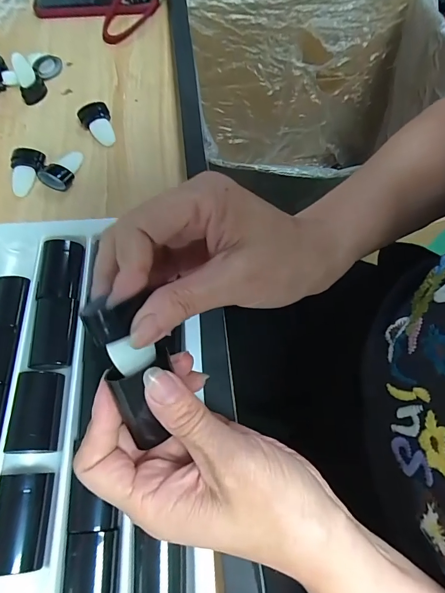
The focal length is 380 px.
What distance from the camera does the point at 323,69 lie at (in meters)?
0.750

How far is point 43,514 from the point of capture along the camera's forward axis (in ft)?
0.860

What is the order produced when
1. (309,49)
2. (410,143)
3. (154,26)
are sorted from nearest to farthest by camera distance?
(410,143) < (154,26) < (309,49)

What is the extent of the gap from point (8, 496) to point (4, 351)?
105 mm

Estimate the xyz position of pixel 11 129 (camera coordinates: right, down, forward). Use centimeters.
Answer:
(-24.2, -19.1, 43.0)

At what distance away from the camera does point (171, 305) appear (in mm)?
179

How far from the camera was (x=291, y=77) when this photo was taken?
74.9cm

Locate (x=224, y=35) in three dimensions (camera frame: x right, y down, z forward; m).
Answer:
(0.004, -0.482, 0.693)

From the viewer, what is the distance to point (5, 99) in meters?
0.457

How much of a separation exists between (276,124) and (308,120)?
0.071m

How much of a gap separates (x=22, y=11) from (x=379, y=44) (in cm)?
63.3

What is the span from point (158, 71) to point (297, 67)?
0.384 meters

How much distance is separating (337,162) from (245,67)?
410 mm

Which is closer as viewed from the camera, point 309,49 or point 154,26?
point 154,26

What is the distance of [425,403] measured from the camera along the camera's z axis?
0.235 metres

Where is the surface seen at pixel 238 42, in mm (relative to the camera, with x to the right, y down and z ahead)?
(29, -474, 702)

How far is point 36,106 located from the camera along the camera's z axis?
0.451 meters

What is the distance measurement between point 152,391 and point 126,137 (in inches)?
13.54

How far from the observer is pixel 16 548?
0.245 meters

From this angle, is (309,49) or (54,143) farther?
(309,49)

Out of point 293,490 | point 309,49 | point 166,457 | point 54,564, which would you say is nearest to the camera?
point 293,490

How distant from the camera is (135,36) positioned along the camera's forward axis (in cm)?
50.6

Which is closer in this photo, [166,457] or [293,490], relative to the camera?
[293,490]
